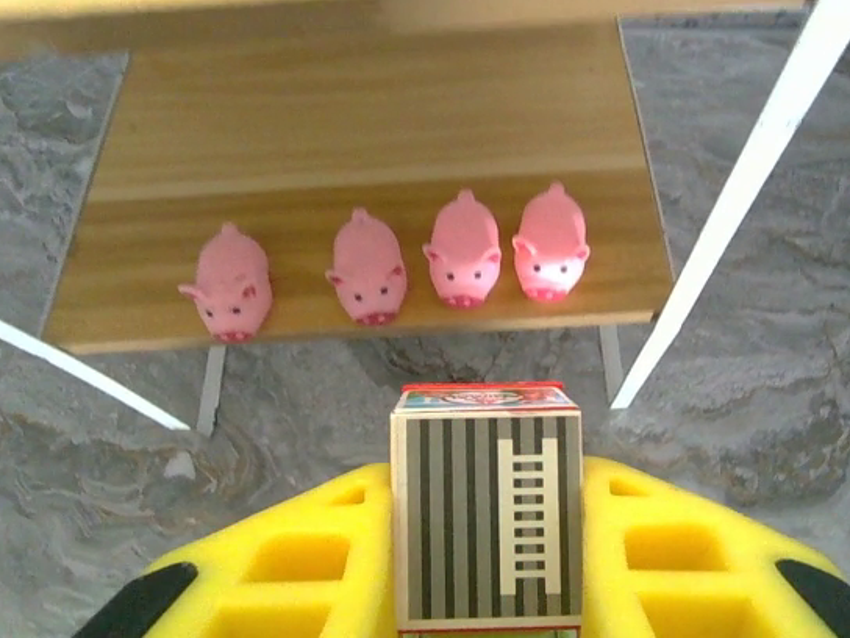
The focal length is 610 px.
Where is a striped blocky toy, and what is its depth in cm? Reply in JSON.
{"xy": [486, 498], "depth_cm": 7.7}
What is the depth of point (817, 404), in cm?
40.7
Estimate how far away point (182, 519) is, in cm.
39.1
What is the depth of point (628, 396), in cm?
38.2
